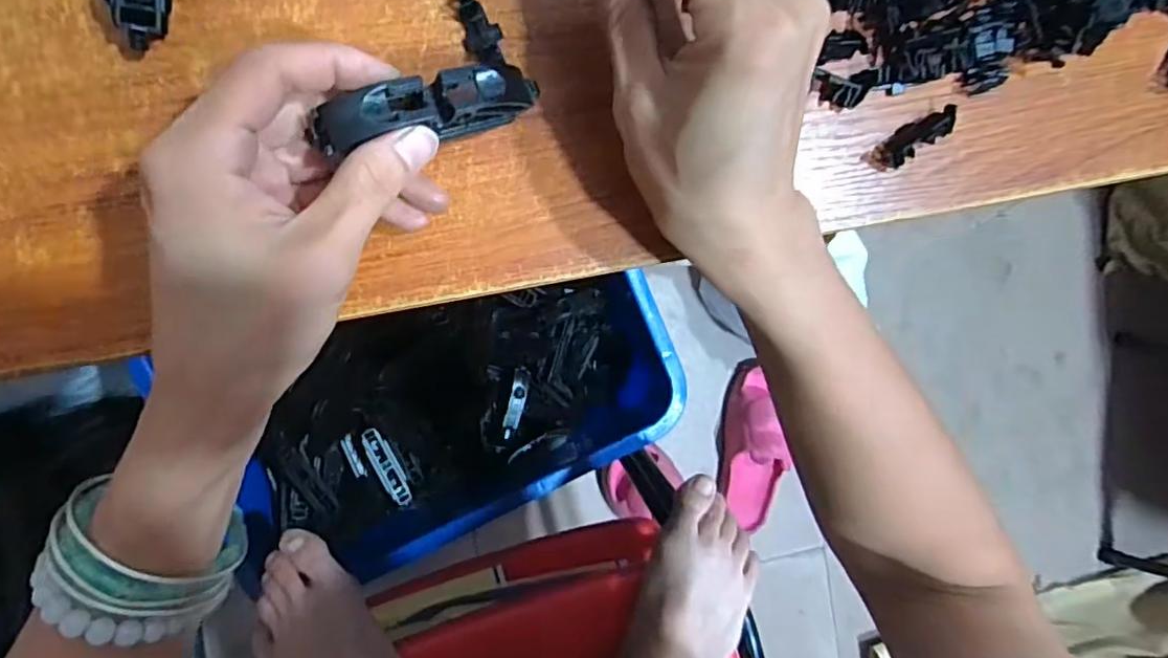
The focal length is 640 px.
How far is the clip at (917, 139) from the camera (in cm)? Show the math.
Edges: (870, 163), (957, 106)
Real span: about 4.2 cm
Span in the image = sqrt((957 - 870)^2 + (163 - 106)^2) = 104 px
Distance from the camera = focal length * real span / span in the image = 640 * 4.2 / 104 = 25.8 cm
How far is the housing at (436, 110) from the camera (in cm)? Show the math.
Edges: (309, 132), (535, 85)
Real span: about 7.5 cm
Span in the image = sqrt((535 - 309)^2 + (132 - 85)^2) = 231 px
Distance from the camera = focal length * real span / span in the image = 640 * 7.5 / 231 = 20.8 cm
